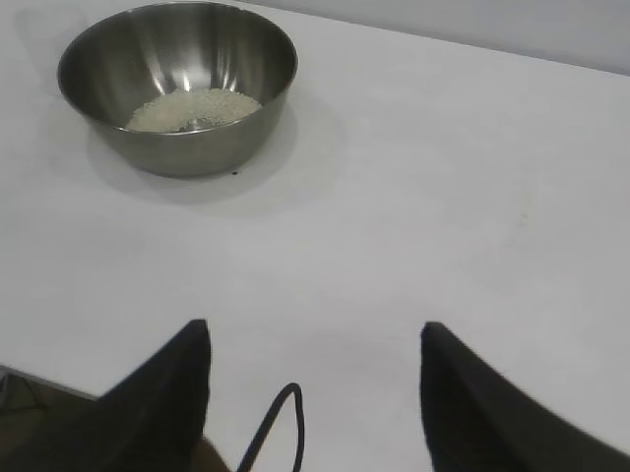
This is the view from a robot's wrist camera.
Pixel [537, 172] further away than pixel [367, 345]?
yes
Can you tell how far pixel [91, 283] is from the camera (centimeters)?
Pixel [91, 283] sits 39.1 cm from the camera.
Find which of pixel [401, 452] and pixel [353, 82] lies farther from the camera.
Of the two, pixel [401, 452] and pixel [353, 82], the farther is pixel [353, 82].
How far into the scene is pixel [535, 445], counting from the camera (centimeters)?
Pixel [535, 445] is at a depth of 7.2 cm.
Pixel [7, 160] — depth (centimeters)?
Pixel [7, 160] is at a depth of 47.5 cm.
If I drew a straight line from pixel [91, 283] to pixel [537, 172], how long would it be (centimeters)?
Straight-line distance, pixel [91, 283] to pixel [537, 172]: 41.0 cm.
